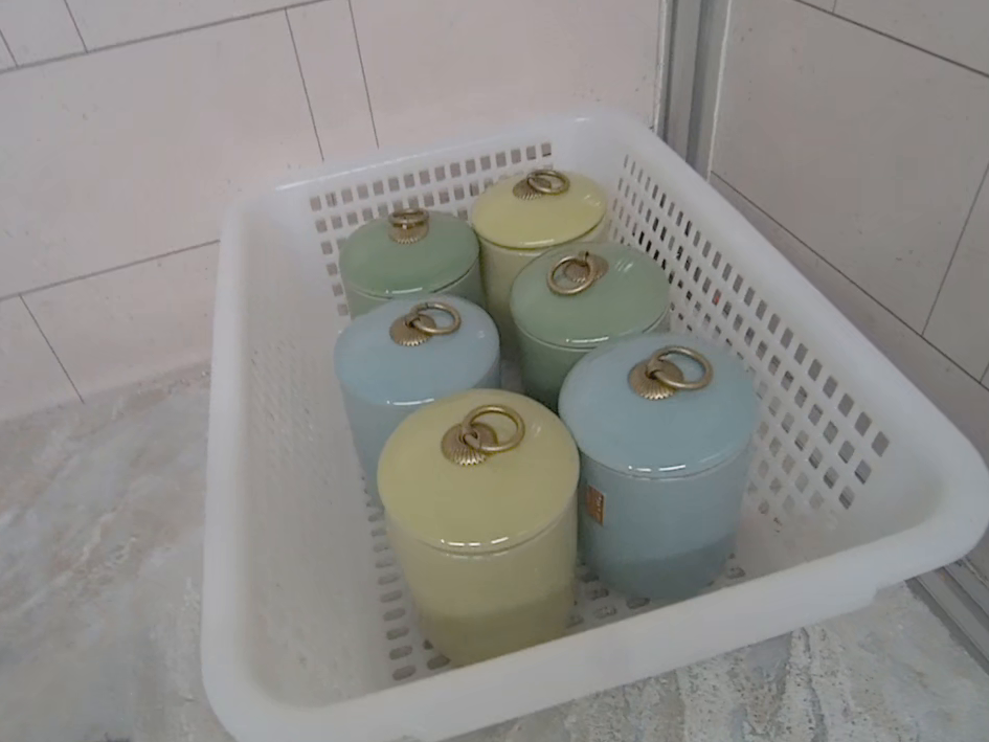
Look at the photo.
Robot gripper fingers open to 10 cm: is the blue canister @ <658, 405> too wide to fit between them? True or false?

false

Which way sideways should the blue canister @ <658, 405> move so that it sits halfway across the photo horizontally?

left

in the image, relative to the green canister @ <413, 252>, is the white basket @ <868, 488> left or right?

right

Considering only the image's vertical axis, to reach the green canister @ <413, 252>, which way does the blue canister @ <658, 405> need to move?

up

